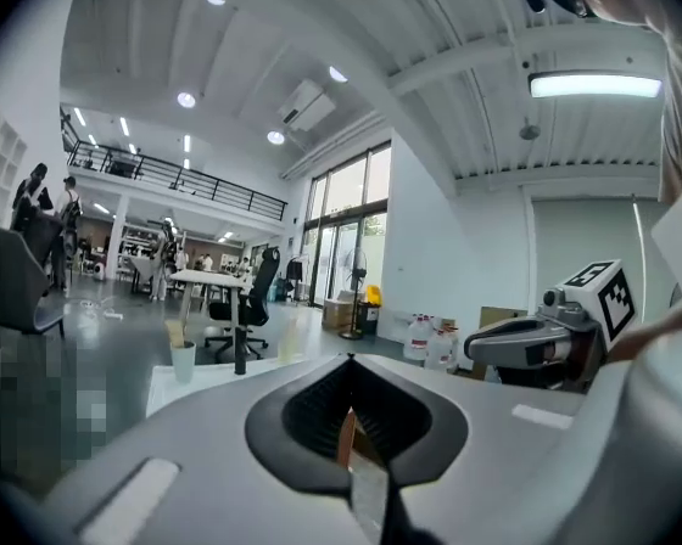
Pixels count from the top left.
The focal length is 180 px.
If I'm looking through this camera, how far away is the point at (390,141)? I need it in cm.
~388 cm.
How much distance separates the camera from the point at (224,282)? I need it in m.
~1.25 m.
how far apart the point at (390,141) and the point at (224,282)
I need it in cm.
~472 cm.
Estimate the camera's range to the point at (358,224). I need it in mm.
~4243 mm.
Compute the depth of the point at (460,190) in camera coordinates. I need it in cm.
~236 cm.
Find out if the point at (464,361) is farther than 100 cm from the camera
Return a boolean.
True
